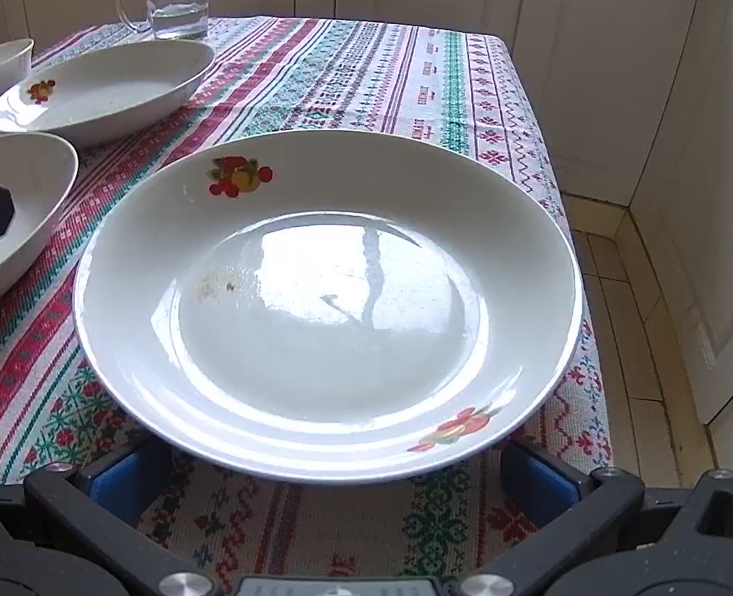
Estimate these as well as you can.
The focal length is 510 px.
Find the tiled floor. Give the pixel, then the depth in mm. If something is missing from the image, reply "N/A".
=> (630, 295), 1081 mm
